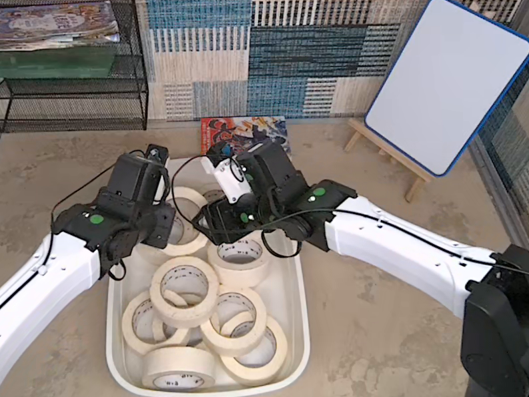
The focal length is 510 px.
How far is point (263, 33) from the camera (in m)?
1.096
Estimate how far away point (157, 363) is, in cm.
78.0
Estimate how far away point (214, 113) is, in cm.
126.0
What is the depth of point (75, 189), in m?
0.762
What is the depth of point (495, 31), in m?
0.883
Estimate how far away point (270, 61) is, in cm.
115.4
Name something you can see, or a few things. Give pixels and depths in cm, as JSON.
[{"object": "colourful book on shelf", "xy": [80, 23], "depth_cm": 87.2}, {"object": "green book on shelf", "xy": [76, 61], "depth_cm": 102.9}, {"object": "blue framed whiteboard", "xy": [453, 63], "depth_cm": 87.7}, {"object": "black wire shelf rack", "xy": [71, 51], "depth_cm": 83.1}, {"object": "wooden easel stand", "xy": [375, 141], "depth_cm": 109.2}]
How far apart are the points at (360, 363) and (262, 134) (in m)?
0.546
